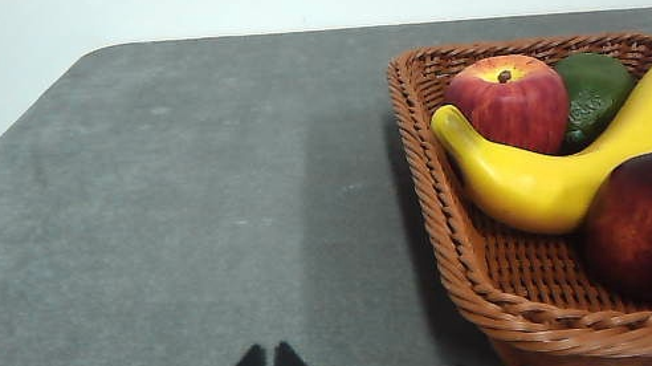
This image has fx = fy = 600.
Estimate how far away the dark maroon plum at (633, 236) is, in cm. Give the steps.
Real size ≈ 6.2 cm
Opposite edges: (633, 158), (633, 299)
Apparent size = 299 - 158 = 141 px
Distance = focal length · real size / apparent size = 600 · 6.2 / 141 = 26.4 cm
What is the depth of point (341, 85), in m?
0.56
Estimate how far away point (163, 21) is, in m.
0.70
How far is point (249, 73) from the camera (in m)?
0.61
